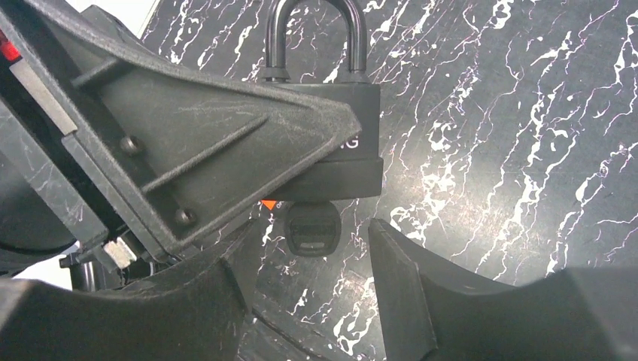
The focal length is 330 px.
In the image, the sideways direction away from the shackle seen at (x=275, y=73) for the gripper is right.
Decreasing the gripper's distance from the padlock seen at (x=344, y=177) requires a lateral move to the right.
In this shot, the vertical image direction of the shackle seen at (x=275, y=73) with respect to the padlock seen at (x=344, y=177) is up.
